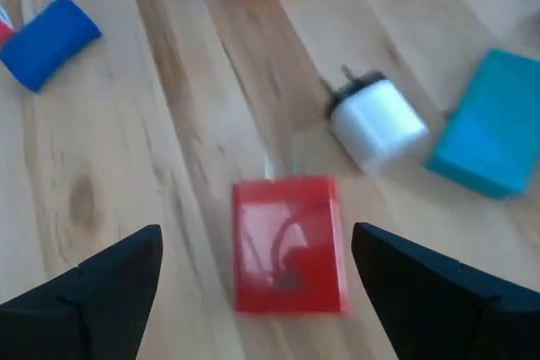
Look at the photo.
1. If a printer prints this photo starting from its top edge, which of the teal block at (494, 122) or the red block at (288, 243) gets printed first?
the teal block
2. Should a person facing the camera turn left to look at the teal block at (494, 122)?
yes
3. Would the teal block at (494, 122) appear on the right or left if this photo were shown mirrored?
left
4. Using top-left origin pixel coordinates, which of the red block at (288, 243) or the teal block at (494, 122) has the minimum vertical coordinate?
the teal block
